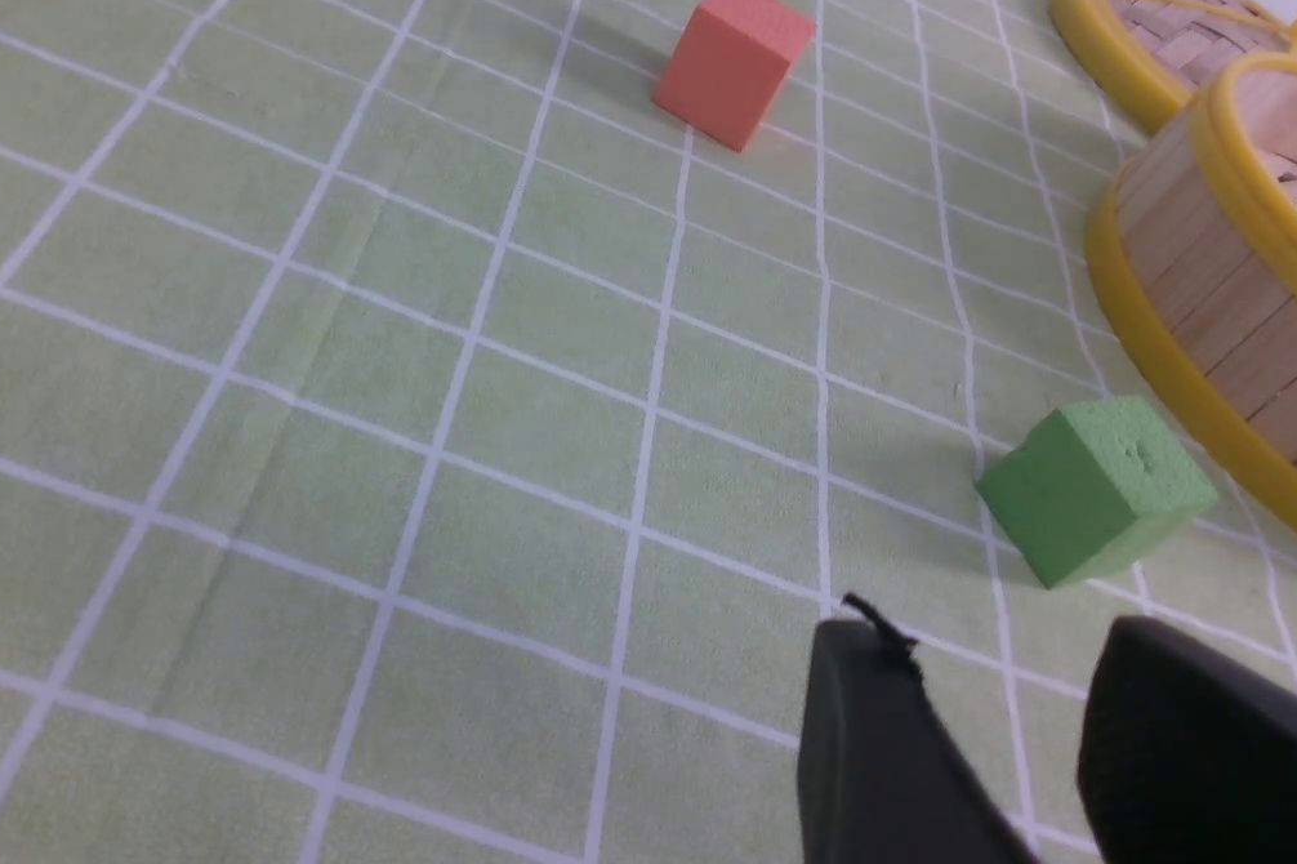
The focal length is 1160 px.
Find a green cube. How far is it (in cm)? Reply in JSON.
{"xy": [1100, 485], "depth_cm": 29.6}
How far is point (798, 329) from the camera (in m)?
0.35
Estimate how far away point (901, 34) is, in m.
0.53
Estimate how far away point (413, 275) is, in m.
0.31
